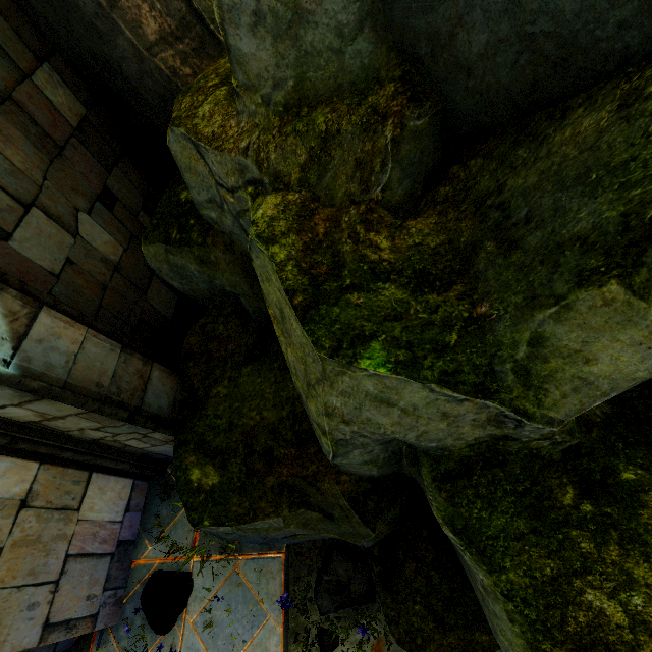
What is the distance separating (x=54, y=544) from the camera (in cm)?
326

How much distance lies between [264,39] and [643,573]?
313 centimetres

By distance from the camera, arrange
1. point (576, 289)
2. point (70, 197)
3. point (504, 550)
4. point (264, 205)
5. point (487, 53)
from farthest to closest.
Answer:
point (70, 197) → point (264, 205) → point (504, 550) → point (487, 53) → point (576, 289)

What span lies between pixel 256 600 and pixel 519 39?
4869mm

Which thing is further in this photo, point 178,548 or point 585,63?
point 178,548

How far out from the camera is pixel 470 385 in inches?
60.9

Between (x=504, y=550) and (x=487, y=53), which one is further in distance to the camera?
(x=504, y=550)

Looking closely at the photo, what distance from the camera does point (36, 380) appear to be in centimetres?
230

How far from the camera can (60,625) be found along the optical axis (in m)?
3.18

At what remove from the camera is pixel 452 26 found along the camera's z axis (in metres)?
1.46

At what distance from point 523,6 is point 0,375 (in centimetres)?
339

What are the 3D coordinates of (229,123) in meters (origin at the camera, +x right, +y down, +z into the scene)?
(-0.67, -1.41, 2.27)

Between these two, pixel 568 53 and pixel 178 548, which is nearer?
pixel 568 53

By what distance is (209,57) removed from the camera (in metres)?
3.10

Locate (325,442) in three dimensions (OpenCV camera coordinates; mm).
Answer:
(-3, 797, 2229)

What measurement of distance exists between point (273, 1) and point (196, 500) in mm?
3602

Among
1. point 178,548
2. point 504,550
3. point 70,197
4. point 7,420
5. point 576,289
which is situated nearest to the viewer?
point 576,289

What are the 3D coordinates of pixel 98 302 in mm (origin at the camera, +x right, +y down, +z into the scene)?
(-2982, -314, 4270)

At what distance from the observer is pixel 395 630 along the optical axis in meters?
2.68

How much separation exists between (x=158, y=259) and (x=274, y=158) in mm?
2511

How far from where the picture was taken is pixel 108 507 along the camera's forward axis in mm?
3879

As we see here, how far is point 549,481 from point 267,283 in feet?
6.32

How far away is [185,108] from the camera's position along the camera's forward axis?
2.59m
